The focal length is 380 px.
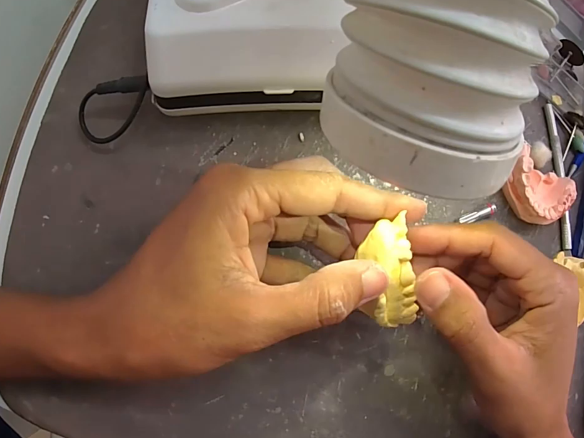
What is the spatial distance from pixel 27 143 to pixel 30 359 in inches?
5.74

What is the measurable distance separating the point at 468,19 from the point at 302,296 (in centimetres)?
9.9

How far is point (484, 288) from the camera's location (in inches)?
7.50

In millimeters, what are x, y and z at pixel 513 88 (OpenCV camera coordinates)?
(52, -32, 75)

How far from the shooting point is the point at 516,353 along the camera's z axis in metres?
0.132

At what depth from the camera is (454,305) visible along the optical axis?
0.136m

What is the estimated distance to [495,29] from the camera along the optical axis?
66 millimetres

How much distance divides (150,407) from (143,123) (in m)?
0.167

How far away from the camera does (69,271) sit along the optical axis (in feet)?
0.636

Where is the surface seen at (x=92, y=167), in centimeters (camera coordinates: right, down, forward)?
(-11.8, -3.3, 20.5)

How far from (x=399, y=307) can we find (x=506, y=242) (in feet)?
0.184

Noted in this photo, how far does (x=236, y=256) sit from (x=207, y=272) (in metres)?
0.014

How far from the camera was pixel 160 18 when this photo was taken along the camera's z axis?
15.7cm

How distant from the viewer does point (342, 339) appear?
8.11 inches

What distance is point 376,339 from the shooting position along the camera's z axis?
208 millimetres

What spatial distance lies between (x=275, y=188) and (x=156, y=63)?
0.285 feet

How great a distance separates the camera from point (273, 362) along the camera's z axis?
199mm

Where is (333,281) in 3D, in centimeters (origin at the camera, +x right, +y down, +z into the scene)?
(1.5, 2.2, 13.3)
